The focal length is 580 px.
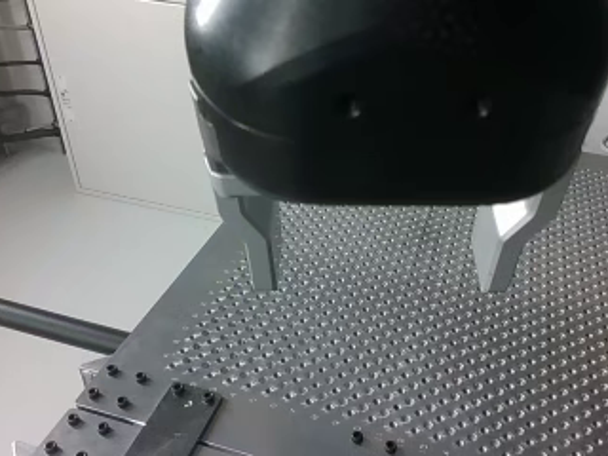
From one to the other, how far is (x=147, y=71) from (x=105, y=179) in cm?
47.9

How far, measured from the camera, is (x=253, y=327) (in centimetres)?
61.3

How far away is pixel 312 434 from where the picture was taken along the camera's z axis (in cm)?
50.5

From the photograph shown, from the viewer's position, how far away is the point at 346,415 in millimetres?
522

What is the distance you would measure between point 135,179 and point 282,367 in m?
1.59

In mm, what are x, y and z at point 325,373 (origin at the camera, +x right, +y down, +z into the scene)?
(21, 143, 563)

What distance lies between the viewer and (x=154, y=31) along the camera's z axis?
168.6cm

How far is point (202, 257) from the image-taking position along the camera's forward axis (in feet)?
2.33

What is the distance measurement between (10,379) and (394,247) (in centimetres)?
123.4

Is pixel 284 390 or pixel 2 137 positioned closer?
pixel 284 390

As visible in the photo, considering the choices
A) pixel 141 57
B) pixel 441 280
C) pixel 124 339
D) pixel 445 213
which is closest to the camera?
pixel 124 339

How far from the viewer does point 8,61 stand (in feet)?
7.20

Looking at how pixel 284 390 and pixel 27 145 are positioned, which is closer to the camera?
pixel 284 390

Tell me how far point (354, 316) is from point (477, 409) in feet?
0.54

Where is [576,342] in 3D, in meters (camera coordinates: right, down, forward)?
(0.291, 0.123, 0.600)

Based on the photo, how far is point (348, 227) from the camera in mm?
773

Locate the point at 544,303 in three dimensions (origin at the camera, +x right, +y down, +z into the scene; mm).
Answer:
(277, 87, 651)

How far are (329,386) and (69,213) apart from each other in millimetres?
1732

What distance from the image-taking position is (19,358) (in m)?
1.59

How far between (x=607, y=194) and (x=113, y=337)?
72.1 cm

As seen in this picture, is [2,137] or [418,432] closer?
[418,432]

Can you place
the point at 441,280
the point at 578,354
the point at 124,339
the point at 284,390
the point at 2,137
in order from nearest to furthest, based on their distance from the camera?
the point at 284,390 → the point at 578,354 → the point at 124,339 → the point at 441,280 → the point at 2,137

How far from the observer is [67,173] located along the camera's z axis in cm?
227.4
